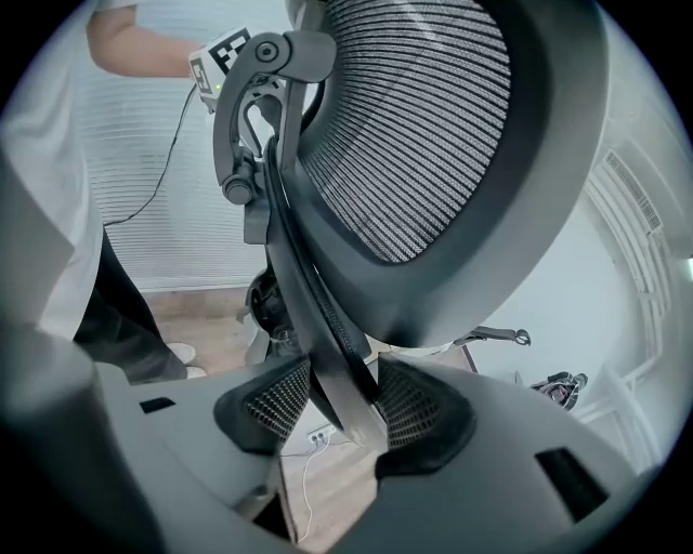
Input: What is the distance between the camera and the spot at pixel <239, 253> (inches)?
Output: Its depth is about 34 inches.
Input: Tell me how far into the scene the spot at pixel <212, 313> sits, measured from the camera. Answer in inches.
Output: 32 inches or so.
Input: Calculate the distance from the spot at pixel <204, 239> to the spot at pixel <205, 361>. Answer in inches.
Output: Around 26 inches, point to point.
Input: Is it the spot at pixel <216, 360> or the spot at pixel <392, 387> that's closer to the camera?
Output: The nearer one is the spot at pixel <392, 387>.
